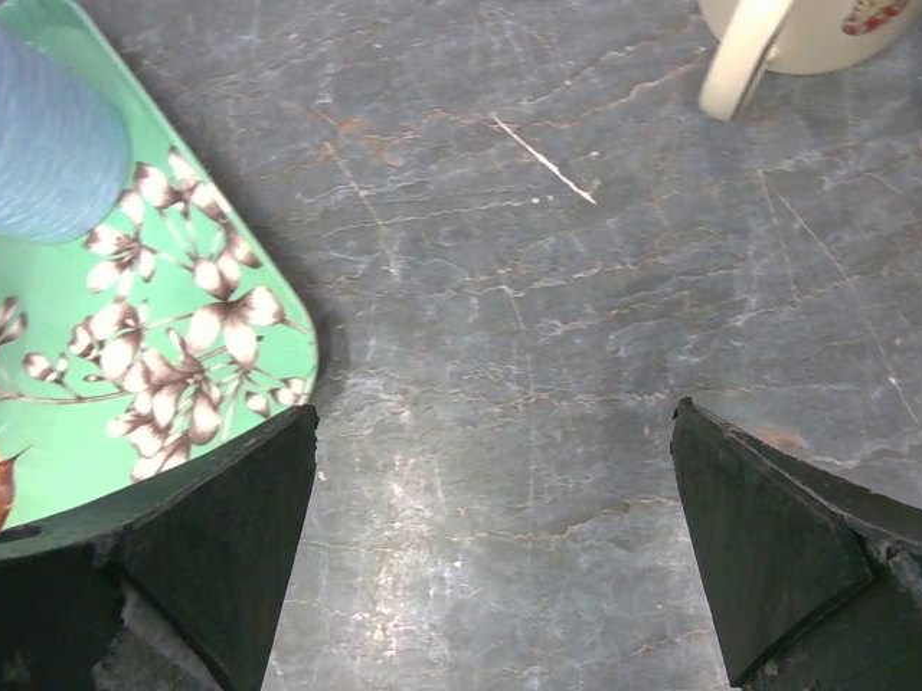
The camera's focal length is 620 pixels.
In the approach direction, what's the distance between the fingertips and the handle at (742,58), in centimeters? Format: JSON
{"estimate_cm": 12.2}
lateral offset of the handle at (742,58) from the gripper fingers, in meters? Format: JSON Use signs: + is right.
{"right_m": 0.082}
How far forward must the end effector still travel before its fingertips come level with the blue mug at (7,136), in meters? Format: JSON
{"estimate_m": 0.163}
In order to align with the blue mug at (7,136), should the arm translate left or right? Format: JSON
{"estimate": "left"}
